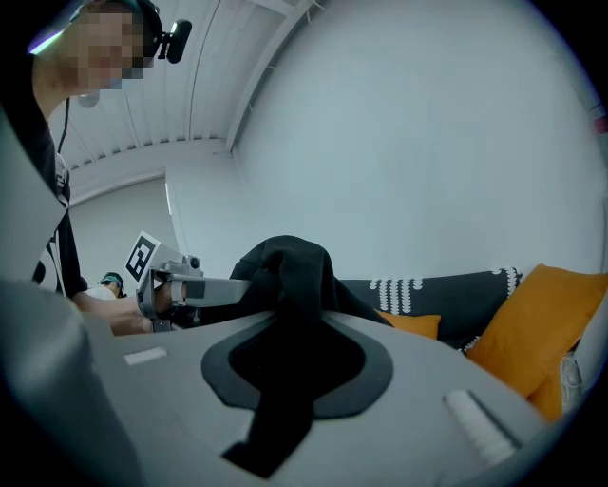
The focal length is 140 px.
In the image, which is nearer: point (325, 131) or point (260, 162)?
point (325, 131)

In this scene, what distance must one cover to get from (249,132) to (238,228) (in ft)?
4.994

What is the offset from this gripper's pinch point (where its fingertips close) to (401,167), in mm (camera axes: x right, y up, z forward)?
(600, 490, 592)

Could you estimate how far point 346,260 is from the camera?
117.4 centimetres

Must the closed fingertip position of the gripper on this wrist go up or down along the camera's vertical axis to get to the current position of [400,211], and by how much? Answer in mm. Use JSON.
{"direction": "up", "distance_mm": 239}

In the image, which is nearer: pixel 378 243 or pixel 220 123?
pixel 378 243

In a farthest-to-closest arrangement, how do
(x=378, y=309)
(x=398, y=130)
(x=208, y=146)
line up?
1. (x=208, y=146)
2. (x=378, y=309)
3. (x=398, y=130)

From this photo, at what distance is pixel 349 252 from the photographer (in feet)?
3.727

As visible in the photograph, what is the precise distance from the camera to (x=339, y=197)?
107.7cm

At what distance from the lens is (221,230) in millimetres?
2047

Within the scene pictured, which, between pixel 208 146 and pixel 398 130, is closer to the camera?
pixel 398 130

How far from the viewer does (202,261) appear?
183.5 centimetres

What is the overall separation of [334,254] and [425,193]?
82.4 cm

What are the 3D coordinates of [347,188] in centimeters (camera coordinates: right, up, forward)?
(34.2, 39.4, 101.2)

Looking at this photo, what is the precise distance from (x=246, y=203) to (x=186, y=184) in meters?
1.034

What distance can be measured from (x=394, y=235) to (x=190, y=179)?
2.758m

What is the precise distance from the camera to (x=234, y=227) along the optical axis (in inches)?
84.73

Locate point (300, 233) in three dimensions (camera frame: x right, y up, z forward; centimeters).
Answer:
(-0.9, 8.5, 151.6)

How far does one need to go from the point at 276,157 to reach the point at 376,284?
64.29 inches

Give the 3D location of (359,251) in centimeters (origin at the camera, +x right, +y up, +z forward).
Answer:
(44.9, -7.8, 106.4)

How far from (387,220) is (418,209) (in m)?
0.208

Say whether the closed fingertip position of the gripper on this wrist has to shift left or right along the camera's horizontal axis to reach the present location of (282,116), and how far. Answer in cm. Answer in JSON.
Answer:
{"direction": "left", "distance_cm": 19.8}

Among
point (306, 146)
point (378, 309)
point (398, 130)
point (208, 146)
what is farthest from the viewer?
point (208, 146)

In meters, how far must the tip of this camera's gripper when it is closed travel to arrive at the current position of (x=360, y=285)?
1.132

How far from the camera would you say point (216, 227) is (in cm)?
200.8

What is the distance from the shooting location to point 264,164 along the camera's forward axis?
1.711 metres

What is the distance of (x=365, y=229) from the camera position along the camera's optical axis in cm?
99.1
